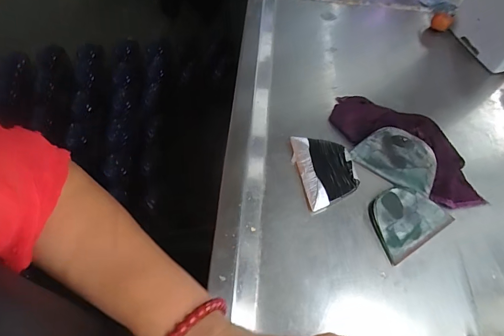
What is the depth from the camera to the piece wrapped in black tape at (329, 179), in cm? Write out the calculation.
Edges: (292, 136), (319, 212)
Actual size across the view: about 8.6 cm
Size in pixels = sqrt((319 - 292)^2 + (212 - 136)^2) = 81 px
Focal length: about 360 px
Depth = focal length * actual size / size in pixels = 360 * 8.6 / 81 = 38.2 cm
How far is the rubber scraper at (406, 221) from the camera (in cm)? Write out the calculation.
Edges: (388, 260), (449, 213)
Actual size across the view: about 7.7 cm
Size in pixels = sqrt((449 - 388)^2 + (260 - 213)^2) = 77 px
Depth = focal length * actual size / size in pixels = 360 * 7.7 / 77 = 36.0 cm
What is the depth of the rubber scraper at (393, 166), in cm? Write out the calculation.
Edges: (351, 149), (430, 192)
Actual size across the view: about 9.7 cm
Size in pixels = sqrt((430 - 351)^2 + (192 - 149)^2) = 90 px
Depth = focal length * actual size / size in pixels = 360 * 9.7 / 90 = 38.8 cm
